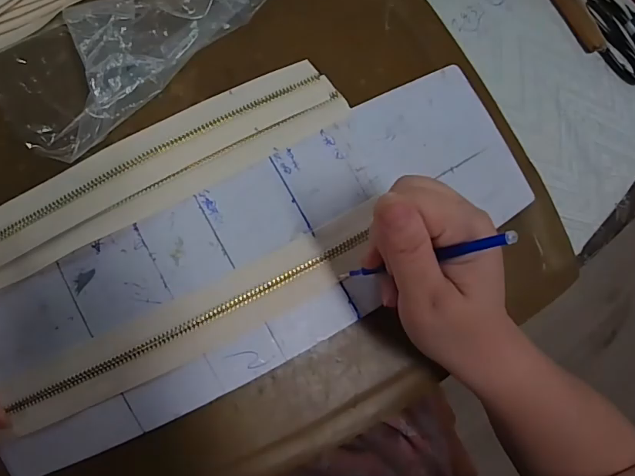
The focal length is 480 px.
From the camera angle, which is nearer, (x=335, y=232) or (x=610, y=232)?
(x=335, y=232)

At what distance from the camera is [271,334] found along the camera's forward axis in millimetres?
257

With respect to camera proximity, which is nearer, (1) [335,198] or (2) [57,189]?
(2) [57,189]

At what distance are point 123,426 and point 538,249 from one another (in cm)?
29.1

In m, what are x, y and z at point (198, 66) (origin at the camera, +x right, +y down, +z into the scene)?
(-0.071, -0.106, 0.272)

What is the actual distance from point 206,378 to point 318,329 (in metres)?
0.07

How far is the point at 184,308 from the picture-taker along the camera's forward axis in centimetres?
24.7

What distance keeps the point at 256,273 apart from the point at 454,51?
22.6cm

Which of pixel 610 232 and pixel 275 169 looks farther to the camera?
pixel 610 232

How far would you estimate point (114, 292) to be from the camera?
23.8 cm

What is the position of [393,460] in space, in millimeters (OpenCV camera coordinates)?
(72, 193, 379)

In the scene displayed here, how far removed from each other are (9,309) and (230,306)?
125mm

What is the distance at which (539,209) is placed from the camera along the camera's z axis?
322mm

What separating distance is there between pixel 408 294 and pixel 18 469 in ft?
0.76

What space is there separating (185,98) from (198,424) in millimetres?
188

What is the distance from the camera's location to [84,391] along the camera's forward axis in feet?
0.73

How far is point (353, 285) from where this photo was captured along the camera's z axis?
27.4 centimetres

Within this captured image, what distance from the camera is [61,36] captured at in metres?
0.25

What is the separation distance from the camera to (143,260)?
0.25 metres

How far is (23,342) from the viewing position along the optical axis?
21.9 centimetres

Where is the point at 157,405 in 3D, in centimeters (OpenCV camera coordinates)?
(-8.3, 9.2, 23.3)
